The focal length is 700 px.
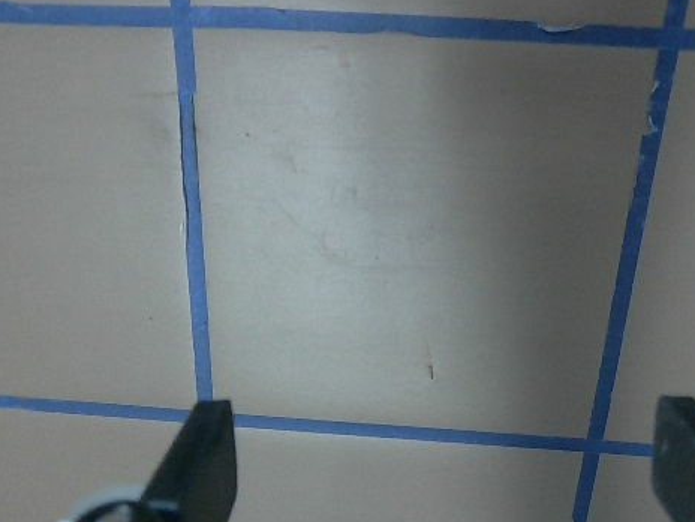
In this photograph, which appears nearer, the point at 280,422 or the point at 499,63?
the point at 499,63

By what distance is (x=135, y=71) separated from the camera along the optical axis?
1.193ft

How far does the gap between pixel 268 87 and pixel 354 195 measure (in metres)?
0.071

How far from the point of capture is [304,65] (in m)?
0.352

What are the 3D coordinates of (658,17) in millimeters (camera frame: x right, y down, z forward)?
(148, -116, 322)

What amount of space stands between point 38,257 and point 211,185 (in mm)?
115

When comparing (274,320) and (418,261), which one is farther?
(274,320)

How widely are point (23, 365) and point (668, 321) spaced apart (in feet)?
1.261

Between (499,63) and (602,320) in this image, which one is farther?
(602,320)

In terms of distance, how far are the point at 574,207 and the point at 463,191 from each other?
0.059 metres

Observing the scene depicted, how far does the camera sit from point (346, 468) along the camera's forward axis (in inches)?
17.60

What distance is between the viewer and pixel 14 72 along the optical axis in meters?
0.372

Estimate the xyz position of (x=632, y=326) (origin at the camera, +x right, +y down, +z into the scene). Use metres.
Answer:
(0.160, 0.037, 0.385)

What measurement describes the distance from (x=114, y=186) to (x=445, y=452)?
0.250 meters

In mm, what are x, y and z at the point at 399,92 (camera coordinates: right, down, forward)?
(26, -85, 351)

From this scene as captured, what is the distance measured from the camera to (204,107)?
36.7 centimetres

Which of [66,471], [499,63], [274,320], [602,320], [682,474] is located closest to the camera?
[682,474]

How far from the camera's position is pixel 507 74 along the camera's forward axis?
34.0cm

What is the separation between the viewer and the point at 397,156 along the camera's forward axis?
0.364 m

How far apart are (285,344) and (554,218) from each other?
17.1 centimetres

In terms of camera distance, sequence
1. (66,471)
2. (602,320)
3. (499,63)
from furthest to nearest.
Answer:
(66,471) → (602,320) → (499,63)

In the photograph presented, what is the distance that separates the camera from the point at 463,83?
34.5 cm

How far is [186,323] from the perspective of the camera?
1.375ft
